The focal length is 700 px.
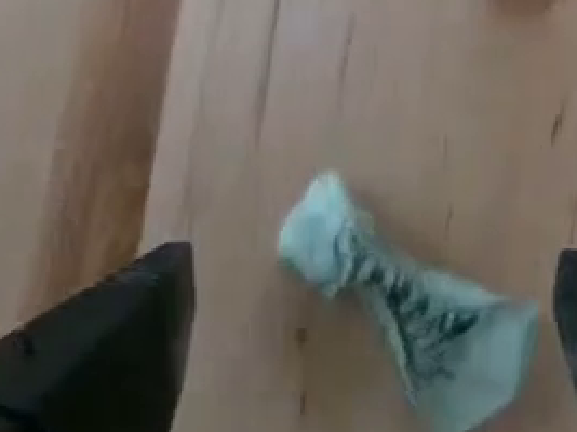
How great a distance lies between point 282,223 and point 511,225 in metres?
0.05

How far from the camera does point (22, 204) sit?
0.13m

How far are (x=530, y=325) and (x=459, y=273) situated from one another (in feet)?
0.06

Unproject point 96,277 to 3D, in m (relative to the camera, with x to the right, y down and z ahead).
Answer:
(-0.035, 0.011, 0.131)

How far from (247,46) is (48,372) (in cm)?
8.3

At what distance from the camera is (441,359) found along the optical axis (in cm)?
13.1

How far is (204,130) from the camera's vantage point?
13.4 centimetres

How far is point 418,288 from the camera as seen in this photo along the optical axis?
0.13m

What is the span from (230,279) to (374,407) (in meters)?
0.04

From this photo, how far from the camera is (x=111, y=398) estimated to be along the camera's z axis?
7.7 cm

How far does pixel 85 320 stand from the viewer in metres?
0.08

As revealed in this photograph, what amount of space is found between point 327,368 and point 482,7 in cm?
7.9

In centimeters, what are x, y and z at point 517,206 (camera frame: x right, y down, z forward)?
(4.6, -0.2, 13.9)

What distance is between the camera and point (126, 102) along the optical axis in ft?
0.44

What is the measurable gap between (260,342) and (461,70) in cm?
6.7

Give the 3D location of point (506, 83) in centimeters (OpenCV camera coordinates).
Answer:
(4.5, -2.7, 14.0)

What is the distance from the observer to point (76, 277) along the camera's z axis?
0.13 metres

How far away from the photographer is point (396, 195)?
0.14 meters
